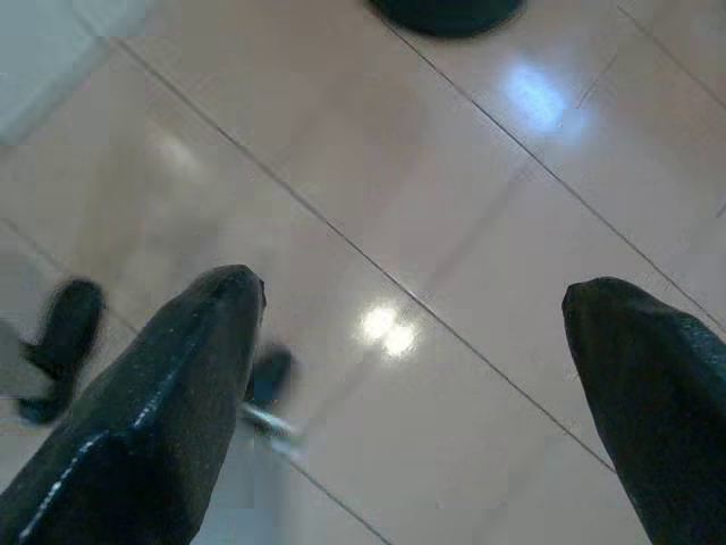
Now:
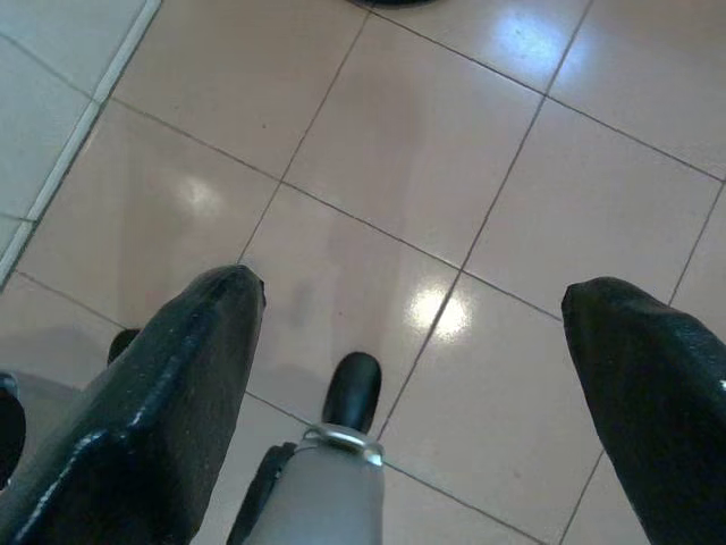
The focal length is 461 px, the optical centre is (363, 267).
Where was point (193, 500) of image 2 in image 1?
on the gripper
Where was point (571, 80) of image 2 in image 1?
[561, 150]
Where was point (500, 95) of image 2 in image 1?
[495, 147]
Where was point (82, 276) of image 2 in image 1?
[44, 213]
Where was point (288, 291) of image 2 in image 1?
hidden
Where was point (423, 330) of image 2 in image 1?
[368, 348]
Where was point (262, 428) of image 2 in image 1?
hidden
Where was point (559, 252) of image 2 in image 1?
[511, 306]
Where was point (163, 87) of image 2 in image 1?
[176, 49]
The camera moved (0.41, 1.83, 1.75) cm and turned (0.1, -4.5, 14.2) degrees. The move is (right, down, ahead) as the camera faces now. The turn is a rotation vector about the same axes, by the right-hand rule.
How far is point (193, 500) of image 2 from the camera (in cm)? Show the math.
In image 1: it moves with the camera, so can't triangulate
Depth by eye ≈ 7.0 cm
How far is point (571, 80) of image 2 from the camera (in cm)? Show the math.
In image 1: (561, 150)
Lens distortion: small
Without the rotation = (561, 150) rotated by (-0.1, 4.5, -14.2) degrees = (568, 96)
Parallax in y = 96 - 80 = 16 px
Pixels from centre = 96 - 267 = -171 px
Depth = (focal length · move down - pixels from centre · move ahead) / parallax = (461 · 1.83 - (-171) · 1.75) / 16 = (843.63 - (-299.25)) / 16 = 1142.88 / 16 = 71.4 cm
